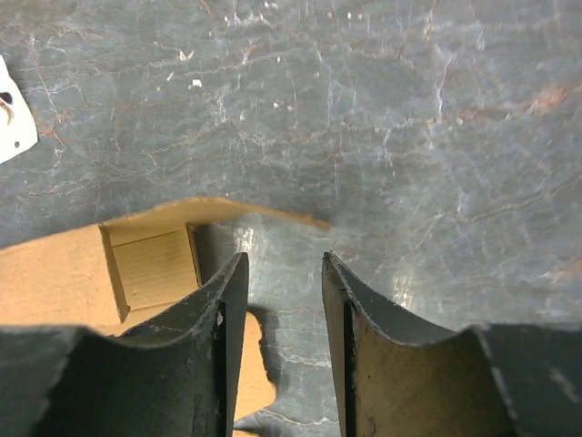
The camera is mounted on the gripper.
Query: Report the depth value at point x=275, y=344. Use a full sentence.
Result: Point x=275, y=344 is at a depth of 9.4 inches.
Query: Point x=182, y=274 from point x=275, y=344, distance? Use a full sentence.
Result: Point x=182, y=274 and point x=275, y=344 are 3.2 inches apart.
Query: Need to know the nearer one: point x=205, y=358 or point x=296, y=238. Use a full sentence.
Result: Point x=205, y=358 and point x=296, y=238 differ in depth, and the closer of them is point x=205, y=358.
